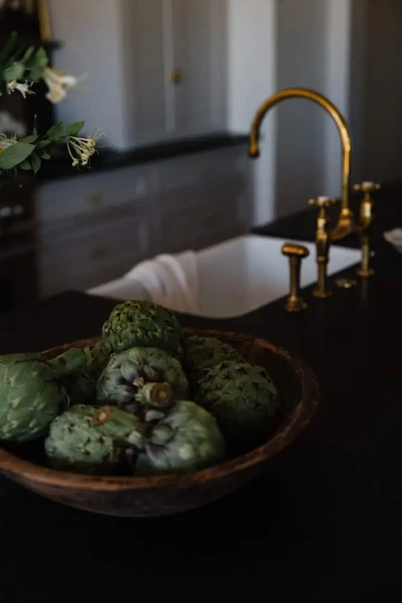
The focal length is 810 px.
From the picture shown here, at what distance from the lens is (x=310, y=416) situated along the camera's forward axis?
72cm

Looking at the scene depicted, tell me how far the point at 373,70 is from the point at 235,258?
119 inches

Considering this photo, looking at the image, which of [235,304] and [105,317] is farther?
[235,304]

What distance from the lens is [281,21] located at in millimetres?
3930

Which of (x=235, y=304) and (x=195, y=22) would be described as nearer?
(x=235, y=304)

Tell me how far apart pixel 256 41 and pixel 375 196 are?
180 centimetres

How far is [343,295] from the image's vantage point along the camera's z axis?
153cm

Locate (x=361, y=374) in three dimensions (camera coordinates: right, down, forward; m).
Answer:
(0.22, 0.10, 1.13)

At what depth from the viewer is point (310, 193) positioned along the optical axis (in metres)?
4.47

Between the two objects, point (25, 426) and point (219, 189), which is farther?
point (219, 189)

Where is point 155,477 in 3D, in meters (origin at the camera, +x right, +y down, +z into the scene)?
(-0.04, 0.14, 0.63)

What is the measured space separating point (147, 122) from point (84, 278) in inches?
32.0

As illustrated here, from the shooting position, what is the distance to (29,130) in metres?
3.14

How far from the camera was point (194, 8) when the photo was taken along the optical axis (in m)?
3.69

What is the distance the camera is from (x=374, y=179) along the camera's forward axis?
491 centimetres

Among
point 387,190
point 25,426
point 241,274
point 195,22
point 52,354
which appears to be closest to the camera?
point 25,426

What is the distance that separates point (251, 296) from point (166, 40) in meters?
1.93

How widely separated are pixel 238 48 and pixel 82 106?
912 mm

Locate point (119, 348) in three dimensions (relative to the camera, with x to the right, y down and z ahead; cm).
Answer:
(-8, 4, 76)

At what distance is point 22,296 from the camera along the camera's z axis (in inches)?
119

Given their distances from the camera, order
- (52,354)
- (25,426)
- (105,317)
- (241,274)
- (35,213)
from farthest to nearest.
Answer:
(35,213), (241,274), (105,317), (52,354), (25,426)

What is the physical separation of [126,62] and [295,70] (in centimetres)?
106

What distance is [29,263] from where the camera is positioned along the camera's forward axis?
2996 millimetres
